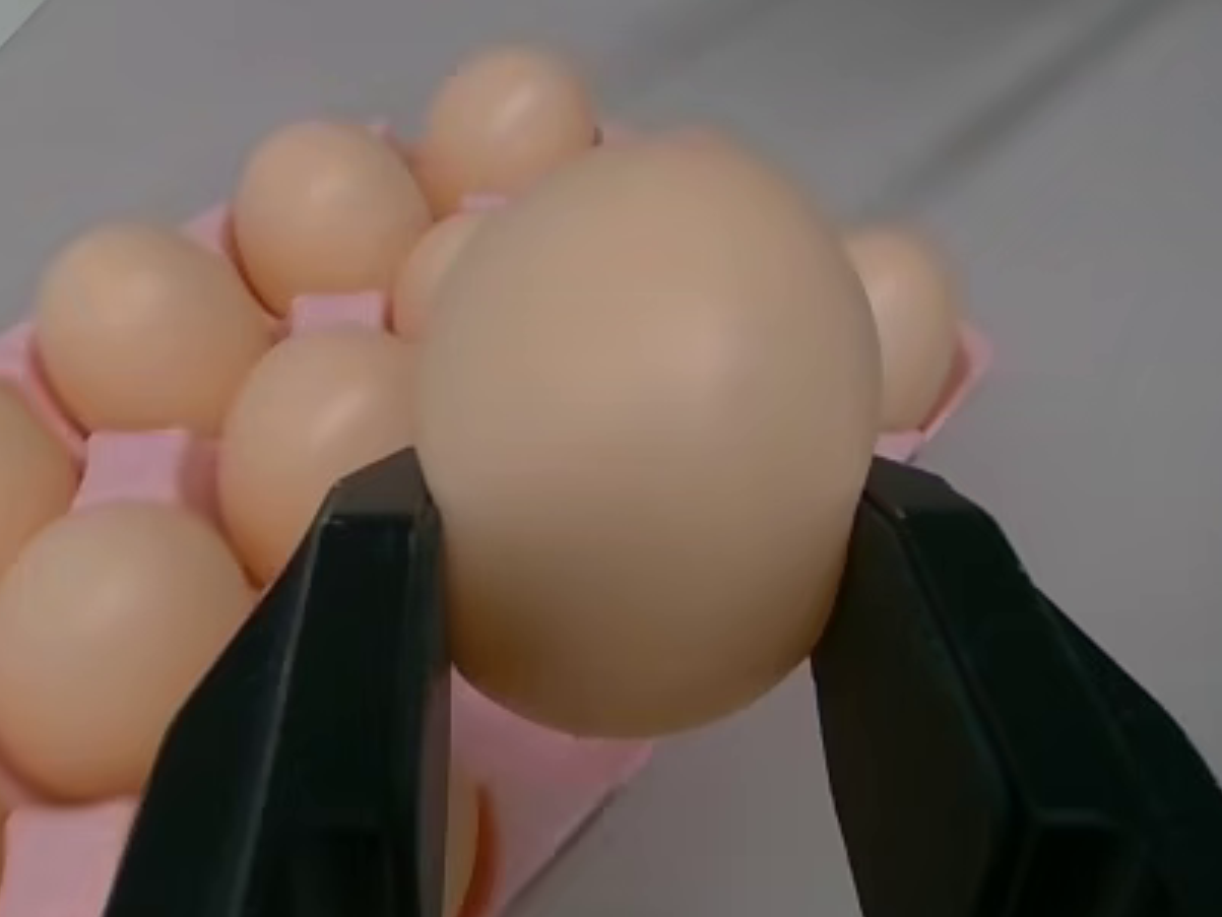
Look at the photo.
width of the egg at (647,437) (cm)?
About 3.5 centimeters.
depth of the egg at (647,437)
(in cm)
That's 8.3 centimeters.
